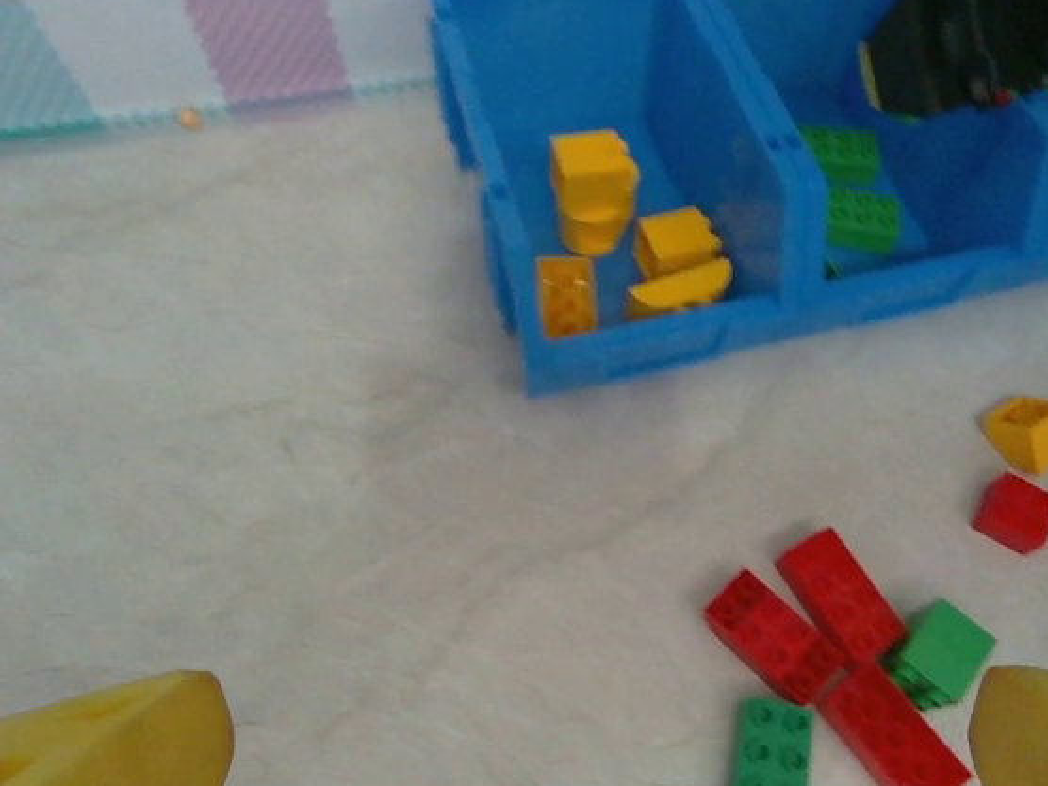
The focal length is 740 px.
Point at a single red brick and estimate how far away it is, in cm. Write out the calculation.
Pixel: (1016, 513)
Endpoints: (1001, 544), (1031, 483)
Span in the image = √((1031 - 1001)² + (544 - 483)²) = 68 px
Physical span ≈ 3.7 cm
Distance from the camera = focal length · physical span / span in the image = 740 · 3.7 / 68 = 40.3 cm
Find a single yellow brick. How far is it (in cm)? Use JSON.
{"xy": [1028, 434], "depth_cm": 40.3}
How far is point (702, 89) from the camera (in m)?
0.430
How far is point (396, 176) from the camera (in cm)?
49.9
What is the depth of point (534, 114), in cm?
50.0
